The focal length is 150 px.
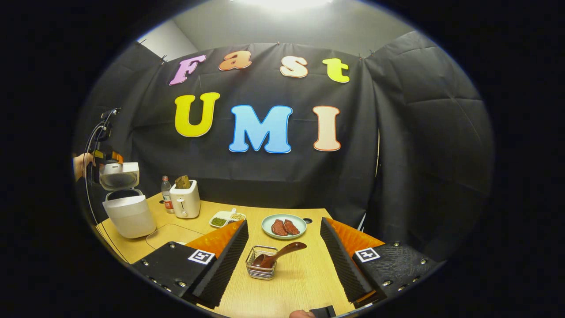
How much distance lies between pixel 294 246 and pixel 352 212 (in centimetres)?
72.1

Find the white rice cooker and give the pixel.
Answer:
(128, 216)

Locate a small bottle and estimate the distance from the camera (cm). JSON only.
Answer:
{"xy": [166, 194], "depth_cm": 50.1}

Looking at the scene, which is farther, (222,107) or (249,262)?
(222,107)

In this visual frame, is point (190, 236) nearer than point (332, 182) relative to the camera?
Yes

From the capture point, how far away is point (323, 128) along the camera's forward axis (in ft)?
2.58

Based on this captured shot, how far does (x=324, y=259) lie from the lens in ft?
1.15

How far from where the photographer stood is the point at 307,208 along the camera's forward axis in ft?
2.67

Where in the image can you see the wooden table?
[304, 282]

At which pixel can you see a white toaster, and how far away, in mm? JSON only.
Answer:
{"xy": [185, 201], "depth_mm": 512}

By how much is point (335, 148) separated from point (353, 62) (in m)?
0.85

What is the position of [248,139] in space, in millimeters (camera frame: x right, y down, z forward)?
(-198, -137, 775)

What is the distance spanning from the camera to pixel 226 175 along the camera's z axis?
0.78 m

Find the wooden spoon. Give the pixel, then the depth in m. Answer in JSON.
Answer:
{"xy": [280, 254], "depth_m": 0.271}

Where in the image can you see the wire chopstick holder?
(262,272)

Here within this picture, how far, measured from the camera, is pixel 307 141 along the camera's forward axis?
79.0cm

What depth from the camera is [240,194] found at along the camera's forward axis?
79.2 centimetres

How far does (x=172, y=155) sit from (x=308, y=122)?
35.49 inches

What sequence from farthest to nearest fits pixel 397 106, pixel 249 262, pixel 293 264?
pixel 397 106 → pixel 293 264 → pixel 249 262

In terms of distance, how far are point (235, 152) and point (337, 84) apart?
0.82 meters

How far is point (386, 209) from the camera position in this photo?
1.997ft

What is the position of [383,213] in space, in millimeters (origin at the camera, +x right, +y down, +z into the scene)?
(572, 338, 613)

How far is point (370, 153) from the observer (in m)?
0.76
